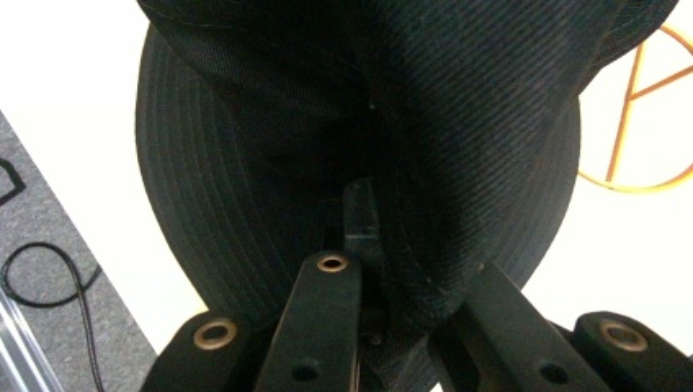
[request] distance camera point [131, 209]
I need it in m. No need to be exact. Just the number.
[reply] 0.30
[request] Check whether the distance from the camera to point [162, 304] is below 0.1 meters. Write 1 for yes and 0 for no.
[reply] 0
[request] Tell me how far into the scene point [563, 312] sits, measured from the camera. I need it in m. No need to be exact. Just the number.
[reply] 0.29
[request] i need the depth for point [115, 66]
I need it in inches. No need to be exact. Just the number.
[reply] 12
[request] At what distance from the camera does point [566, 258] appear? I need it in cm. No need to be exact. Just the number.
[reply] 29
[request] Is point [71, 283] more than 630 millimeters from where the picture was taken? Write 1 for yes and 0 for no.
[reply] 1
